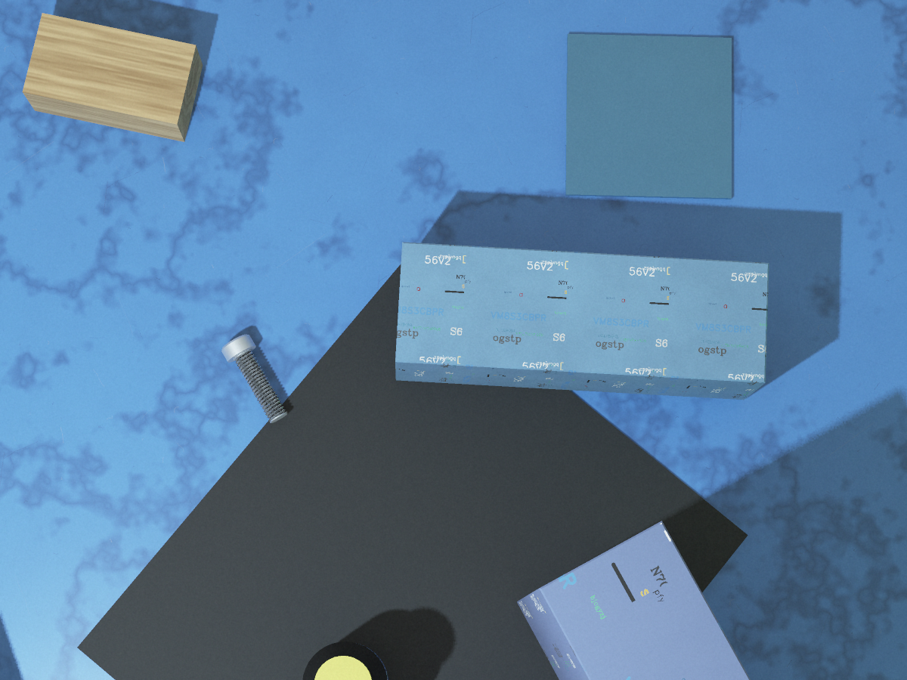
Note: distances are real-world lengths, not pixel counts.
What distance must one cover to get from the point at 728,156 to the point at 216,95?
0.31m

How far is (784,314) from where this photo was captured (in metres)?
1.23

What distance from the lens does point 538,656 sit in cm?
119.9

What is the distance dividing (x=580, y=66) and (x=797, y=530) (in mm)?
302

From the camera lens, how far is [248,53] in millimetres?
1252

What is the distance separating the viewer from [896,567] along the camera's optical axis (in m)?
1.21

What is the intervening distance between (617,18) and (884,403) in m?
0.28

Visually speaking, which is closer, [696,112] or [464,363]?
[464,363]

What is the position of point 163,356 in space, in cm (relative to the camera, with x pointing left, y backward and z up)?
(16.9, -122.3, -0.9)

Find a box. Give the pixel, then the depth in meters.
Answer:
(581, 321), 1.153 meters

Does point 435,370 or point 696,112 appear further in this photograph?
point 696,112

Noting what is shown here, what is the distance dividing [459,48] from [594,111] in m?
0.09

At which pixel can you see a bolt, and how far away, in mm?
[254, 375], 1205 mm

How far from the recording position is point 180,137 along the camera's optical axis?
1232 millimetres

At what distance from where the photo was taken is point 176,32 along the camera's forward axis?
1.25 m

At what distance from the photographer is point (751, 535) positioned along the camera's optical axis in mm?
1214

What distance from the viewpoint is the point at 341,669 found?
108.9 cm

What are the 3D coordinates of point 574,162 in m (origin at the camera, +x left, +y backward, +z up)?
(-0.071, -1.242, 0.105)
